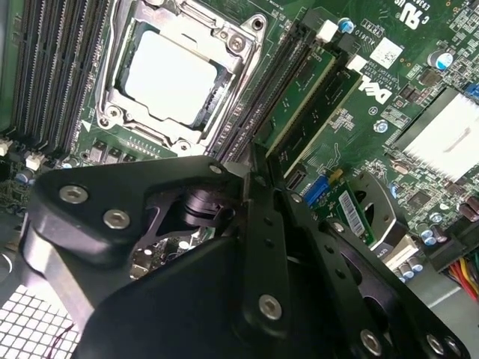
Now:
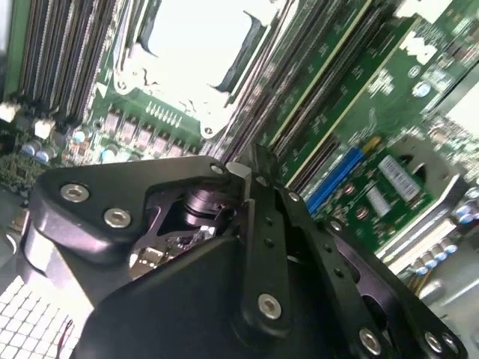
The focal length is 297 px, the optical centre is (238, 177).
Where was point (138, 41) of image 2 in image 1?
[116, 85]
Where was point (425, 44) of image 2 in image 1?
[381, 88]
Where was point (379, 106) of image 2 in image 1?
[343, 140]
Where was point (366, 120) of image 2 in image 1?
[331, 153]
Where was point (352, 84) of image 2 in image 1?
[312, 124]
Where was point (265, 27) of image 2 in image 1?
[231, 73]
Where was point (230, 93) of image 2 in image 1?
[202, 131]
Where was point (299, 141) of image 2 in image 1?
hidden
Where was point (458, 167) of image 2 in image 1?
[419, 195]
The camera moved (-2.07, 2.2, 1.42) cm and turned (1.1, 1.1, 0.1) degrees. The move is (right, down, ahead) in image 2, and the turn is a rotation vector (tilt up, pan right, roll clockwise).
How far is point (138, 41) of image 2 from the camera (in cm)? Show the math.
Same point in image 1: (116, 85)
Lens distortion: small
Without the rotation = (116, 85) rotated by (-1.1, -1.1, -0.1) degrees = (110, 91)
Disparity in y = 91 - 41 = 50 px
Pixels from centre = 91 - 177 = -86 px
Depth = (focal length · move down - pixels from centre · move ahead) / disparity = (297 · 2.2 - (-86) · 1.42) / 50 = (653.4 - (-122.12)) / 50 = 775.52 / 50 = 15.5 cm
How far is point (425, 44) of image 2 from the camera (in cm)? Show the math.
Same point in image 1: (381, 88)
Lens distortion: small
Without the rotation = (381, 88) rotated by (-1.1, -1.1, -0.1) degrees = (373, 95)
Disparity in x = 373 - 425 = -52 px
Pixels from centre = 373 - 238 = 135 px
Depth = (focal length · move right - pixels from centre · move ahead) / disparity = (297 · (-2.07) - 135 · 1.42) / (-52) = (-614.79 - 191.7) / (-52) = -806.49 / (-52) = 15.5 cm
